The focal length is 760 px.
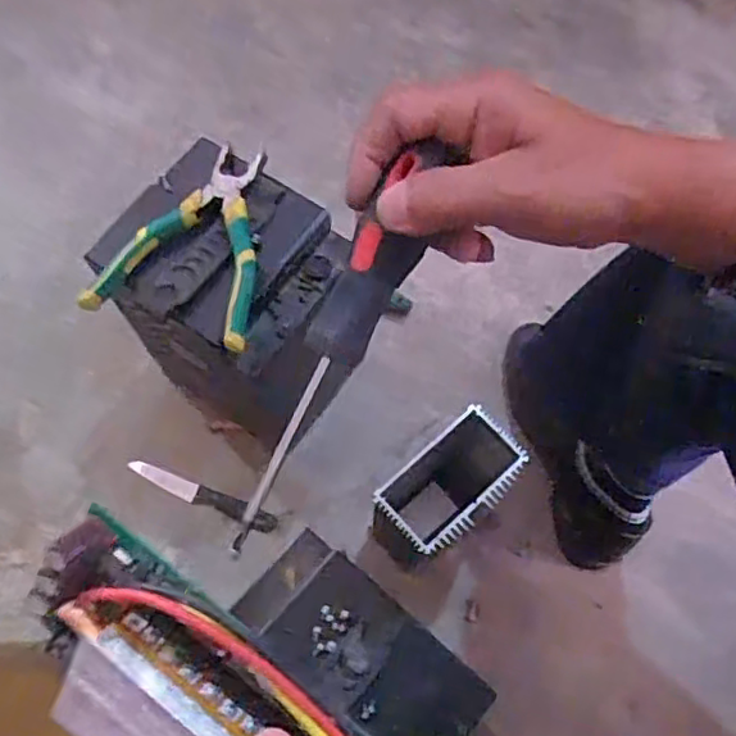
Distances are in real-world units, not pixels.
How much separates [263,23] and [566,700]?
0.949m

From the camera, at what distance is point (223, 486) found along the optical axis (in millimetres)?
812

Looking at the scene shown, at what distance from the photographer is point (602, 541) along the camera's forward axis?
762 millimetres

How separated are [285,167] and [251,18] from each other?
9.48 inches

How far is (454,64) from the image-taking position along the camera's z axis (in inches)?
41.08

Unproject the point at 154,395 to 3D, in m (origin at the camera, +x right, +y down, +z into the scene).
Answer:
(-0.242, 0.031, 0.854)

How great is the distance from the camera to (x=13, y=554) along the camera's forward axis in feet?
2.620

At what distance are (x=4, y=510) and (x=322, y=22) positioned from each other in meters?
0.800

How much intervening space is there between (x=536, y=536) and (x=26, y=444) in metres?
0.561

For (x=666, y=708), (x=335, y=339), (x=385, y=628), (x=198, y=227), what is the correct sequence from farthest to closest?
(x=666, y=708)
(x=198, y=227)
(x=385, y=628)
(x=335, y=339)

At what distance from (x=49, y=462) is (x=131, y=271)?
32.7 centimetres

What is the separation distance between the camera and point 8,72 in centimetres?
102.7

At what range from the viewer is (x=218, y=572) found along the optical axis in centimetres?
78.6

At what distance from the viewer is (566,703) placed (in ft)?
2.443

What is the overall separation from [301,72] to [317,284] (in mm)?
507

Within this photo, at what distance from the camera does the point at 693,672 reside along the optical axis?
2.470ft

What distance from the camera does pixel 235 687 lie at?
35.0cm

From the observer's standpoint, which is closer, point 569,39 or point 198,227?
point 198,227

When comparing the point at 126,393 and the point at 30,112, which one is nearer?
the point at 126,393

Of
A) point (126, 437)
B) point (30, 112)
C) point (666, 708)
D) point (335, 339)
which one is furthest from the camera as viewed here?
point (30, 112)

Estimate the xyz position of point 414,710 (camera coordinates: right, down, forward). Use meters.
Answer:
(0.031, 0.226, 0.498)

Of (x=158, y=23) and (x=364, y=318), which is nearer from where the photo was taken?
(x=364, y=318)

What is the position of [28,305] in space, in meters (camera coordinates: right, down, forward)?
(-0.406, -0.075, 0.905)
